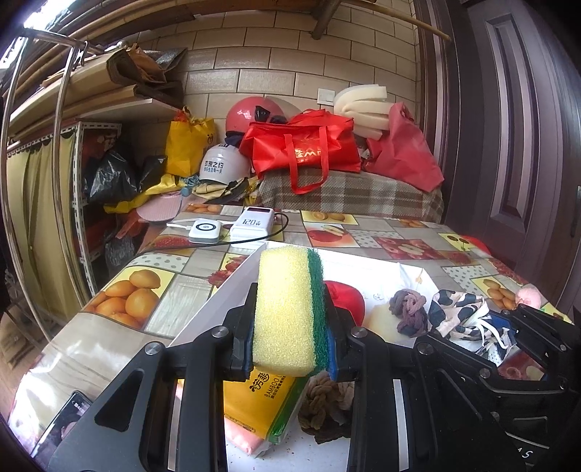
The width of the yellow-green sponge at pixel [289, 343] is 1 in.
